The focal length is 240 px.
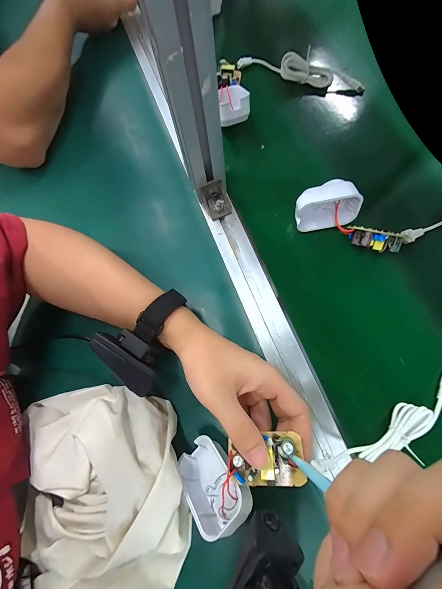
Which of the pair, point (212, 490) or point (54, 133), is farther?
point (54, 133)

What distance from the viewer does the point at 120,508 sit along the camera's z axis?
0.203 metres

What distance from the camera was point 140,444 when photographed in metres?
0.221

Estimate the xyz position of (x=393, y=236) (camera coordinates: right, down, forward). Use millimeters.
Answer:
(191, -64, 271)

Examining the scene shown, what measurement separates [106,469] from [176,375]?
10.0 centimetres

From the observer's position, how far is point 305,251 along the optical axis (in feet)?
1.057

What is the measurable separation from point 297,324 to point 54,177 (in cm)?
42.0

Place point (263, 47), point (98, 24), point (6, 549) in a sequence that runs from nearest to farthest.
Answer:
1. point (6, 549)
2. point (98, 24)
3. point (263, 47)

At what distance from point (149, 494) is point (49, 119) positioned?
492 millimetres

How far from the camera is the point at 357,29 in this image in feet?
1.803

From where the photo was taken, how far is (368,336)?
12.54 inches

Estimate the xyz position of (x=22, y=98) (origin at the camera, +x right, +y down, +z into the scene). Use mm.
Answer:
(-265, -263, 328)

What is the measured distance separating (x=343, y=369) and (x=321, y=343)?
0.139 feet

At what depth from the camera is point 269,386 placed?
20.6cm

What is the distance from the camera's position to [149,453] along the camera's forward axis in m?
0.217

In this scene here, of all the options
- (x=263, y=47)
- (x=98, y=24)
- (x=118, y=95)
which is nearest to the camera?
(x=118, y=95)

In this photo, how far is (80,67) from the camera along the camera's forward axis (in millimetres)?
419

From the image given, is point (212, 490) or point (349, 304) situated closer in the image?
point (212, 490)

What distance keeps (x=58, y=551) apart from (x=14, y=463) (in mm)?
81

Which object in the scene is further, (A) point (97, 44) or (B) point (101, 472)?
(A) point (97, 44)

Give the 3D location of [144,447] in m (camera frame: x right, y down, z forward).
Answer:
(-0.068, 0.137, 0.218)

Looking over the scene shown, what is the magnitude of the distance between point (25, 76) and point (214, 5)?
13.38 inches

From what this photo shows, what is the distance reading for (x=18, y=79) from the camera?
1.006ft
